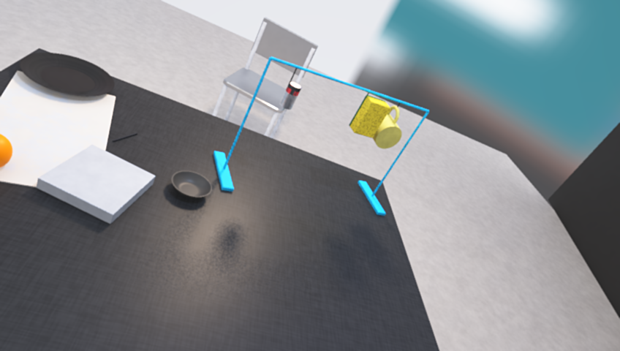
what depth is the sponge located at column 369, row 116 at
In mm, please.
1128
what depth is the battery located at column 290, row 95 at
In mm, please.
1038
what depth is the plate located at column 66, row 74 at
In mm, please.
1180
